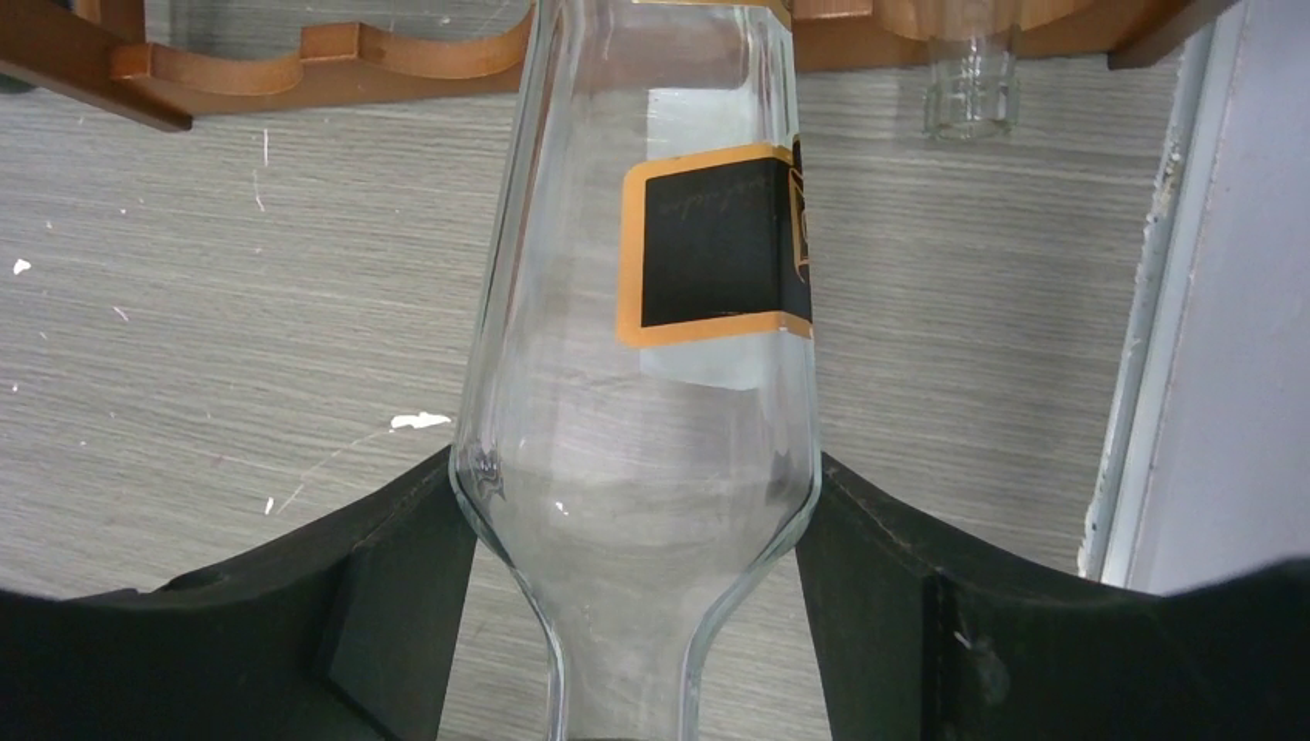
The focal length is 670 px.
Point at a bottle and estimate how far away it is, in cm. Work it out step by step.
Location: (634, 454)
Endpoints: (468, 370), (813, 370)
Size in the image = 813 - 468 = 345 px
True size ≈ 6.4 cm
Distance = focal length × true size / size in the image = 670 × 6.4 / 345 = 12.4 cm
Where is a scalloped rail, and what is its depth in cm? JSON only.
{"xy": [357, 65], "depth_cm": 26.3}
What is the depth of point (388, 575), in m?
0.10
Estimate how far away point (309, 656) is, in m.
0.07
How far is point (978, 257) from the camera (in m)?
0.26
